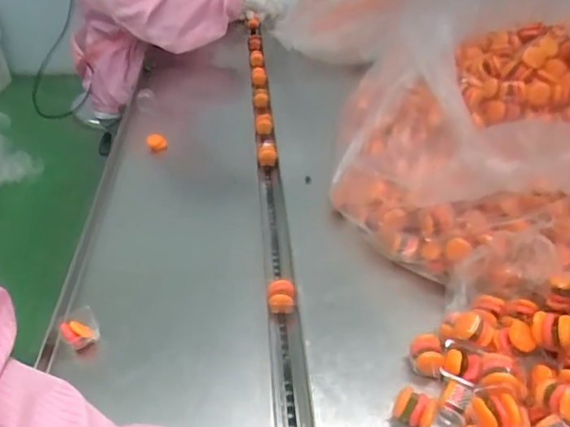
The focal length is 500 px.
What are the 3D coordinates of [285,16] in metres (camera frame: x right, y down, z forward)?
(-0.001, -0.384, 0.978)

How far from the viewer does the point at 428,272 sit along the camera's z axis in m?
0.572

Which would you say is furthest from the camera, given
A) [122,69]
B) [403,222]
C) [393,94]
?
[122,69]

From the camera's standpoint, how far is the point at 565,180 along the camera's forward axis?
45.9 cm

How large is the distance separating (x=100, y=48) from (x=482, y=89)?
0.921 m

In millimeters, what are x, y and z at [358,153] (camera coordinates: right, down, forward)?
(96, -79, 665)

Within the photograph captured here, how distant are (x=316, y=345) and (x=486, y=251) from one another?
19.9 centimetres

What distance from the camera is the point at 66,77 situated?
2316mm

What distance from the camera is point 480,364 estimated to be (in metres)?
0.469

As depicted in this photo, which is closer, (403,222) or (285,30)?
(403,222)

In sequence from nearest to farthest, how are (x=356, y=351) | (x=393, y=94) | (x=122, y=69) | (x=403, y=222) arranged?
1. (x=356, y=351)
2. (x=403, y=222)
3. (x=393, y=94)
4. (x=122, y=69)

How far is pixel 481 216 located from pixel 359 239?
149mm

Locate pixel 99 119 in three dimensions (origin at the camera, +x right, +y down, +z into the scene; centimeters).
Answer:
(-48.6, -24.6, 127.7)

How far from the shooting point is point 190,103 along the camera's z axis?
117.0cm

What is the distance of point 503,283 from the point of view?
525mm

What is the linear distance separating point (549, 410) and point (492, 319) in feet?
0.361

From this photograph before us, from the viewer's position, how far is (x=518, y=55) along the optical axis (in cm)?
68.2

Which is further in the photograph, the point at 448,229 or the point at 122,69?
the point at 122,69

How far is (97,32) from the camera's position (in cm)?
117.2

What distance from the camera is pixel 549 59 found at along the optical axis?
664mm

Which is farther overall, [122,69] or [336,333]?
[122,69]

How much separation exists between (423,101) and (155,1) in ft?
1.666

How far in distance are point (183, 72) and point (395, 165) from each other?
671 millimetres
